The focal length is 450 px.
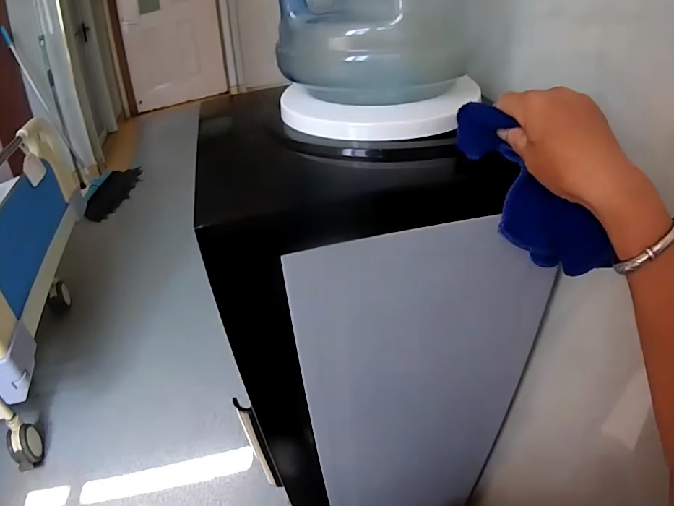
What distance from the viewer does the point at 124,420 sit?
1.272m

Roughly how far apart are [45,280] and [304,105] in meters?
1.133

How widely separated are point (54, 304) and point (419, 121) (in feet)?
6.505

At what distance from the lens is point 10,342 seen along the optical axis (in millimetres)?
870

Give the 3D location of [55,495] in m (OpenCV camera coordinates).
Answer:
(-0.862, 0.701, 0.996)

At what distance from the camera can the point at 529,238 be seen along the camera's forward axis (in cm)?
30.9

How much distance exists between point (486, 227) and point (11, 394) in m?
1.168

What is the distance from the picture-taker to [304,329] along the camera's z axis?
0.339 m

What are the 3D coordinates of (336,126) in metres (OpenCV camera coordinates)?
(-0.001, -0.112, 0.382)

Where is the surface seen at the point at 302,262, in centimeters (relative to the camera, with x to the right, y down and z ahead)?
(-2.4, 0.6, 30.3)

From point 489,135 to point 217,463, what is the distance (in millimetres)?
1188

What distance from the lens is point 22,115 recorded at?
2.221 metres

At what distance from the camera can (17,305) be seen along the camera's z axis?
0.965 meters

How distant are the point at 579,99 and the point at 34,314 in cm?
129.0

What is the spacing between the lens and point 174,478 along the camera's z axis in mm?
1083

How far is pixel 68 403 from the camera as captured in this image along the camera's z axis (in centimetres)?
130.4

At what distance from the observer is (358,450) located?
0.484 m
